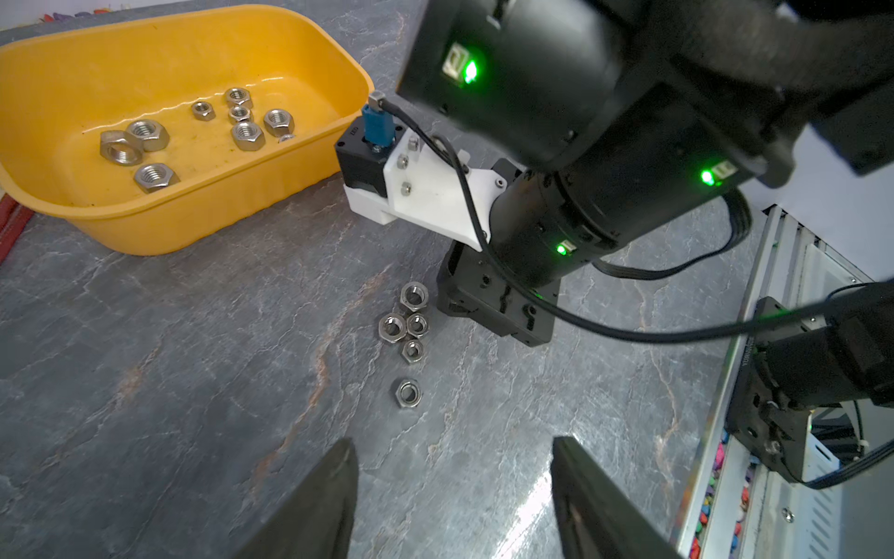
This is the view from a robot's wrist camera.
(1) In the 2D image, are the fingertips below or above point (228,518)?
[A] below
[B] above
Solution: B
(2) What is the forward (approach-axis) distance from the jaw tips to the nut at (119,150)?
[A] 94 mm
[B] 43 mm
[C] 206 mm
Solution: C
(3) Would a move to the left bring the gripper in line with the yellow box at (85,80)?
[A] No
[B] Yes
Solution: B
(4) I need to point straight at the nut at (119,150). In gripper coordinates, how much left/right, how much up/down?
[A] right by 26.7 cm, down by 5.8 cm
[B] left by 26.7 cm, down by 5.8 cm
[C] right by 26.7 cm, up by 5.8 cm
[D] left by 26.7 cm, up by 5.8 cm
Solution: D
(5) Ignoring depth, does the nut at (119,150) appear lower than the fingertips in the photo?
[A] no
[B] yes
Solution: A
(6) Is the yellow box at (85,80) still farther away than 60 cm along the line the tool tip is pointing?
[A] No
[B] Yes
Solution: A
